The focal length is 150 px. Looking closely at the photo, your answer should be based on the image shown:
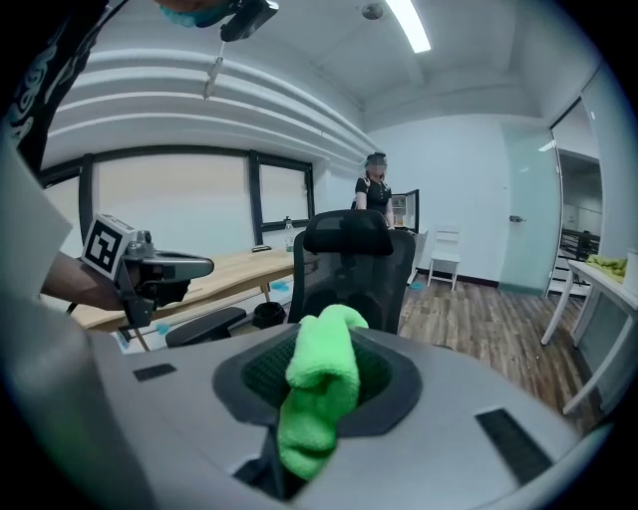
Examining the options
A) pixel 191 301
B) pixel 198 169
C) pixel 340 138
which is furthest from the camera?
pixel 340 138

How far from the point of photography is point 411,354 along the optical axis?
0.192 ft

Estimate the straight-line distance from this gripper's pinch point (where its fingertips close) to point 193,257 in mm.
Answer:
212

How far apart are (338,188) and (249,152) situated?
53.29 inches

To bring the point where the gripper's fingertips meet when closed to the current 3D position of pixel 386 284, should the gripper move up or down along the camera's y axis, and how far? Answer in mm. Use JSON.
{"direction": "down", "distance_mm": 68}

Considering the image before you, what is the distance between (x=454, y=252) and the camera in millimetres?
1861

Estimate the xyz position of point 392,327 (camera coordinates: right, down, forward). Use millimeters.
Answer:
(256, 267, 472)

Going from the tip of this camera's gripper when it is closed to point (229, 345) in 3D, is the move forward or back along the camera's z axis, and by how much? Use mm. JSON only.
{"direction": "back", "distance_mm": 40}

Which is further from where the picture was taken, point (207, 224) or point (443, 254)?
point (443, 254)

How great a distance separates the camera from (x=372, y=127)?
7.327ft

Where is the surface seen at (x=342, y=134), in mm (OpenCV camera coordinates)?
(279, -1470, 1598)

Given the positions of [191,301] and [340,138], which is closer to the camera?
[191,301]

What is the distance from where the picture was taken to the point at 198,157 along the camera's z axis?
106.7cm

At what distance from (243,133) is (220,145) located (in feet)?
0.984

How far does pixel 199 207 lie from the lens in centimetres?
119.1

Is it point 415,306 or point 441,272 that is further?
point 441,272

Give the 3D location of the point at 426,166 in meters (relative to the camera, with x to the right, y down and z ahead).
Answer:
(1.649, -1.329, 1.873)

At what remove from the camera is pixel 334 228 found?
1.972ft

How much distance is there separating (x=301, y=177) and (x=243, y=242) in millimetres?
1209

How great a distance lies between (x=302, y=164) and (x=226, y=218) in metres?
1.260

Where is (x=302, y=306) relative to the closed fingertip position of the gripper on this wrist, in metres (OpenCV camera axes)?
(-0.068, 0.179, 0.513)

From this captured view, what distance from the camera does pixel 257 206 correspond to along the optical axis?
1610 mm

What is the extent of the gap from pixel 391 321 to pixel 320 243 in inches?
16.18

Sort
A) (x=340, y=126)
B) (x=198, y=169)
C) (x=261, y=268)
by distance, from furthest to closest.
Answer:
(x=340, y=126)
(x=198, y=169)
(x=261, y=268)

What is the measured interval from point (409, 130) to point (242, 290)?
3.090 metres

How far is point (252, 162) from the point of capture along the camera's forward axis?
1446mm

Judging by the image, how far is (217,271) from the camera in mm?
735
